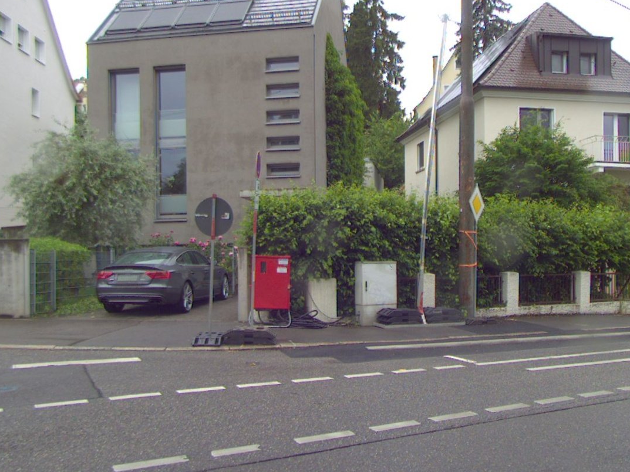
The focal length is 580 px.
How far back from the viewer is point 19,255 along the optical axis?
38.4 ft

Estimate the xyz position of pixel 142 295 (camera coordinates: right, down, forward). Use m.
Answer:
(-3.48, 1.15, 11.72)

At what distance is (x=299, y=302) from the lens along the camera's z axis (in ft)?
36.8

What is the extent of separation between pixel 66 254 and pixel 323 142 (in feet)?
33.4

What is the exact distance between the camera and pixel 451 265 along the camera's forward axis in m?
12.7

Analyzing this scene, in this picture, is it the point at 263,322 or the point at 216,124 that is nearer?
the point at 263,322

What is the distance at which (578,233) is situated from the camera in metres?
14.4

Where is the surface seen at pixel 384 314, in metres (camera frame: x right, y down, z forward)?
(1.34, 1.46, 11.07)

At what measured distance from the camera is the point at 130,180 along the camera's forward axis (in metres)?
15.1

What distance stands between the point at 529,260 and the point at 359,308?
500cm

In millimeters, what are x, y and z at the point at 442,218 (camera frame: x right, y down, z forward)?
(2756, -358, 12452)

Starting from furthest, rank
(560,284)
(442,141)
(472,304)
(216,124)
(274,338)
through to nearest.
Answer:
(442,141)
(216,124)
(560,284)
(472,304)
(274,338)

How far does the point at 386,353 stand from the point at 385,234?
4.09m

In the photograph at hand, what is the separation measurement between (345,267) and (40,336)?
559 cm

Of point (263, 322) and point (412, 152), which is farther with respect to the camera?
point (412, 152)

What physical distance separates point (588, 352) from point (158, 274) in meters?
8.06

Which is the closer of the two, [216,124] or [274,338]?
[274,338]

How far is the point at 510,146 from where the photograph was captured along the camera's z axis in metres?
18.9

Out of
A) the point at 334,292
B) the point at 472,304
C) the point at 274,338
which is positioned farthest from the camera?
the point at 472,304

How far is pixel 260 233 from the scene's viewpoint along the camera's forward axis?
1142 centimetres

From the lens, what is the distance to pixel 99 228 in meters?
15.3

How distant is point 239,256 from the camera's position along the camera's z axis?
11.3 metres

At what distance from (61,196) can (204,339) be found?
26.6 feet
